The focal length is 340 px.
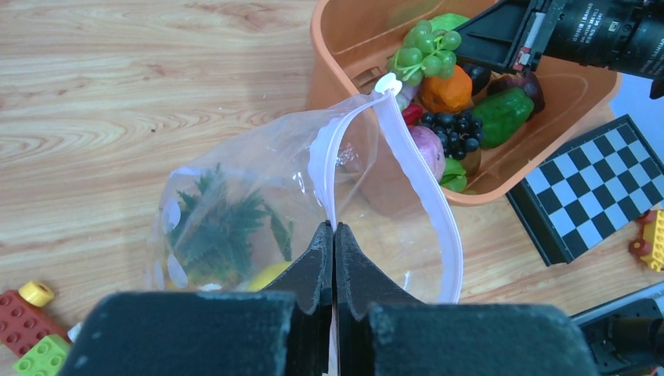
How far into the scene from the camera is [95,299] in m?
0.357

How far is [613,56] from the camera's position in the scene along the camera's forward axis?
282 mm

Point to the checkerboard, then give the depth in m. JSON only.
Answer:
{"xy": [595, 189], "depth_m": 0.541}

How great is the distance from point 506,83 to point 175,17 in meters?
0.495

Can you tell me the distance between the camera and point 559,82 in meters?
0.501

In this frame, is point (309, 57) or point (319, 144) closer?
point (319, 144)

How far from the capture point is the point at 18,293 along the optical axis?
32.5 cm

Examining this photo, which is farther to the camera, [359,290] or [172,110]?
[172,110]

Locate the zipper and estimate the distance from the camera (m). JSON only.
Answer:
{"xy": [431, 189], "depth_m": 0.196}

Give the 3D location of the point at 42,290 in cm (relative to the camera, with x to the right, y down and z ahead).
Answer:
(-29.5, 9.8, 33.3)

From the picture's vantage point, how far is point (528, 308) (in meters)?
0.034

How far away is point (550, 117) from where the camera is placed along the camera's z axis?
506mm

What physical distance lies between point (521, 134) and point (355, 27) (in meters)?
0.311

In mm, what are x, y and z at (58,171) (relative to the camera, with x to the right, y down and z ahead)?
(-323, -23, 386)

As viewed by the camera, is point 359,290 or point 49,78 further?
point 49,78

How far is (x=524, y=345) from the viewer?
32mm

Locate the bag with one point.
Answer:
[235, 200]

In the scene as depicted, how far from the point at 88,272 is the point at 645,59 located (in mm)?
564

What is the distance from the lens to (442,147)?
1.331 ft

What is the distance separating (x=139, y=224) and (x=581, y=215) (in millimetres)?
618

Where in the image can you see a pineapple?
(224, 227)
